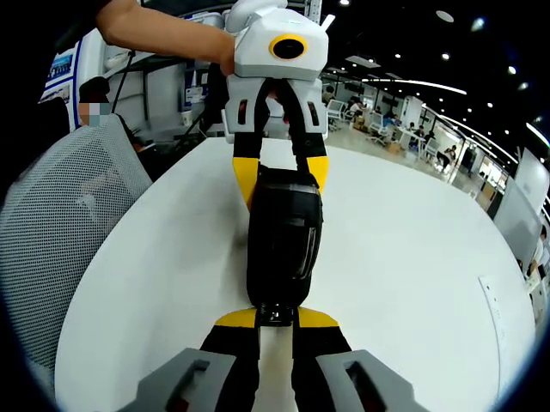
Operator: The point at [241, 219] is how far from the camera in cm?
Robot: 21.3
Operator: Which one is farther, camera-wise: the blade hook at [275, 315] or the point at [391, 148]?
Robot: point at [391, 148]
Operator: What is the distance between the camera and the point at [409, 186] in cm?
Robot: 36.3
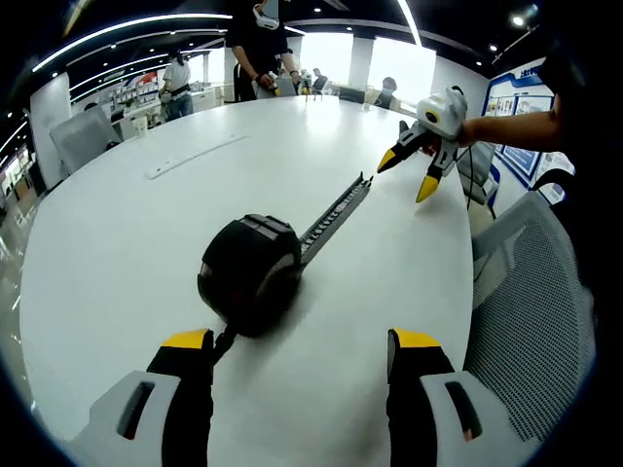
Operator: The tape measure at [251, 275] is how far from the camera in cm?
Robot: 11.7
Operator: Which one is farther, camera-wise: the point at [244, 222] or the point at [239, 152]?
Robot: point at [239, 152]
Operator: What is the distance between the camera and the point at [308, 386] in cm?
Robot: 13.7
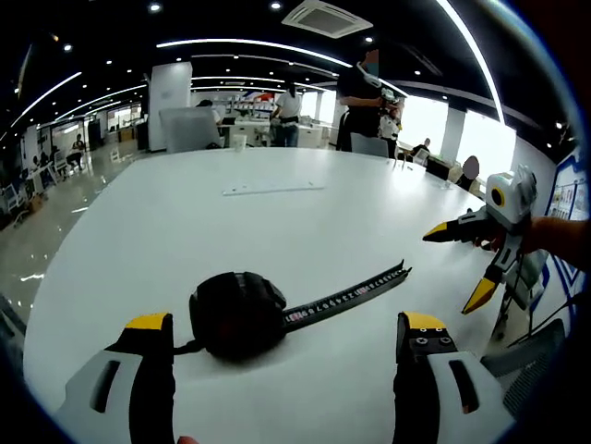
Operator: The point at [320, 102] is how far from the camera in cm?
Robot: 568.6
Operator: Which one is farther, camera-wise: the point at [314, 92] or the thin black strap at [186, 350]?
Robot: point at [314, 92]
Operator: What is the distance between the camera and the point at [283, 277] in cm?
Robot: 27.2
